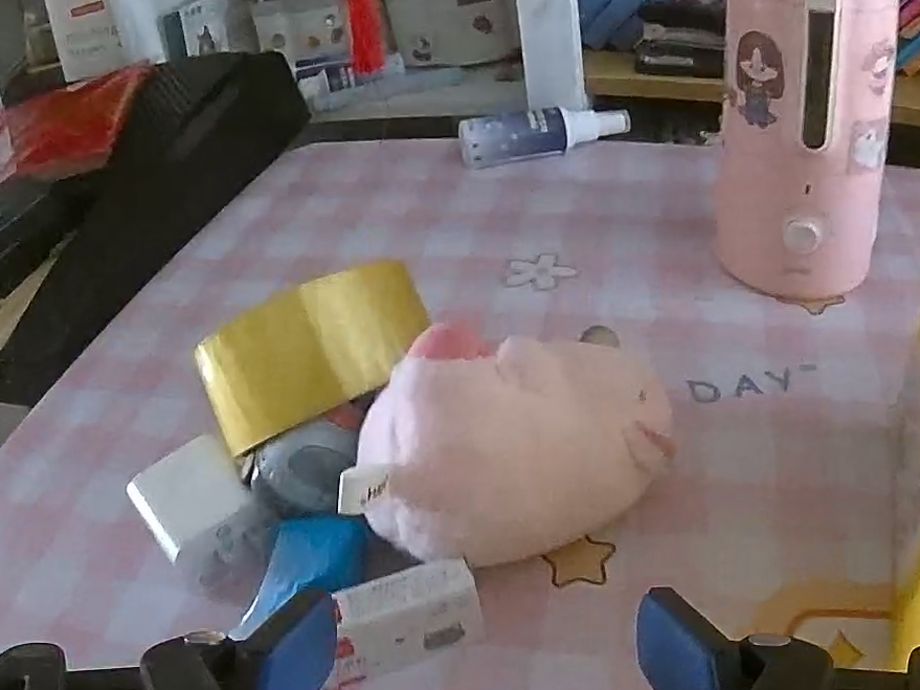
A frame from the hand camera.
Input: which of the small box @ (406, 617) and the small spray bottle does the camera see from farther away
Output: small spray bottle
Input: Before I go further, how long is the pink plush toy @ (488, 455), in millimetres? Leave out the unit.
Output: 100
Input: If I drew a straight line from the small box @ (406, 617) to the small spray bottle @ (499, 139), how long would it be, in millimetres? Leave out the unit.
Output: 371
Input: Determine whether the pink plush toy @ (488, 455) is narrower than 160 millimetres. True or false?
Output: true
